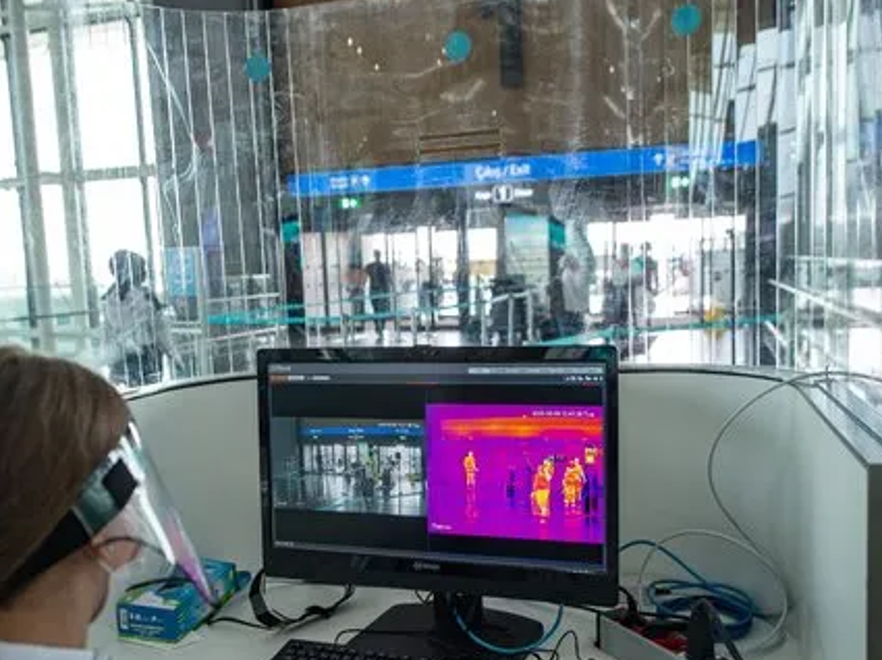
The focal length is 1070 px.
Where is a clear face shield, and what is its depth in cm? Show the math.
Location: (129, 515)
Edges: (3, 588), (175, 507)
Apparent span = sqrt((175 - 3)^2 + (588 - 507)^2) = 190 px
Physical span: about 18.7 cm
Distance from the camera = focal length * physical span / apparent span = 1070 * 18.7 / 190 = 105.3 cm
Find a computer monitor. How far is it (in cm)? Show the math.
Location: (445, 476)
Edges: (262, 455), (615, 497)
Apparent span = sqrt((615 - 262)^2 + (497 - 455)^2) = 355 px
Physical span: about 50.9 cm
Distance from the camera = focal length * physical span / apparent span = 1070 * 50.9 / 355 = 153.4 cm
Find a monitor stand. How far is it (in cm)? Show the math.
Location: (445, 629)
Edges: (355, 636), (542, 629)
Apparent span = sqrt((542 - 355)^2 + (636 - 629)^2) = 187 px
Physical span: about 27.4 cm
Distance from the camera = focal length * physical span / apparent span = 1070 * 27.4 / 187 = 156.8 cm
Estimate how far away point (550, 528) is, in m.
1.490
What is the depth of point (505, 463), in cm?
150.6
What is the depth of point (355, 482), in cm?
157.7
